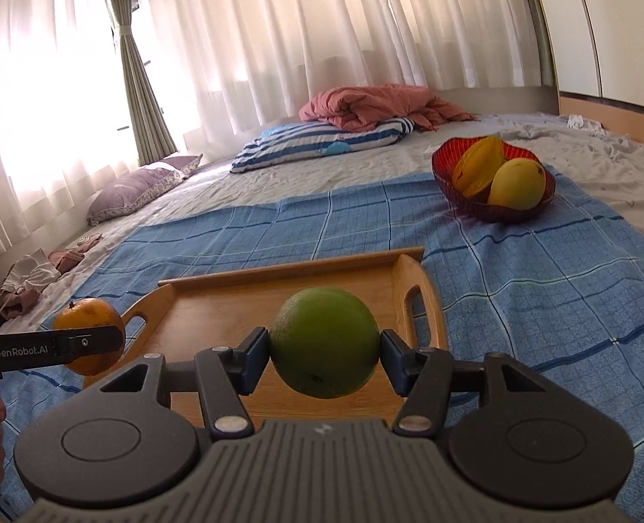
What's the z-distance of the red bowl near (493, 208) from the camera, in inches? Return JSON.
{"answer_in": 15.6}

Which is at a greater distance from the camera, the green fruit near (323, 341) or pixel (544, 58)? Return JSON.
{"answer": "pixel (544, 58)"}

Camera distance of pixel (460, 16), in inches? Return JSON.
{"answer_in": 44.3}

